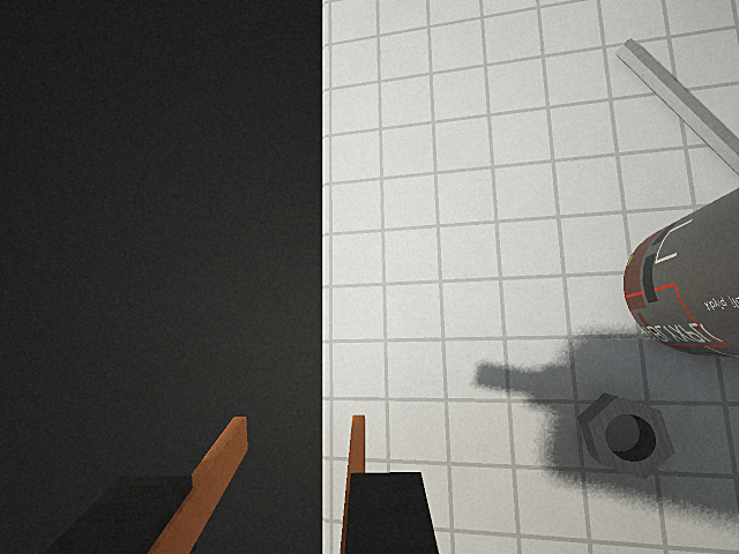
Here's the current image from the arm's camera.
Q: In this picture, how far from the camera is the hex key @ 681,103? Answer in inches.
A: Around 6.6 inches.
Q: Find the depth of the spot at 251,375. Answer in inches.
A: Around 46.9 inches.
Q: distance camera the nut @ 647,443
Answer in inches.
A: Around 6.0 inches.
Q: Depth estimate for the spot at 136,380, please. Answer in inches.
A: Around 50.0 inches.
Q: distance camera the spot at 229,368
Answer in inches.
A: Around 47.6 inches.
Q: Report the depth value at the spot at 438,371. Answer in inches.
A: Around 7.0 inches.
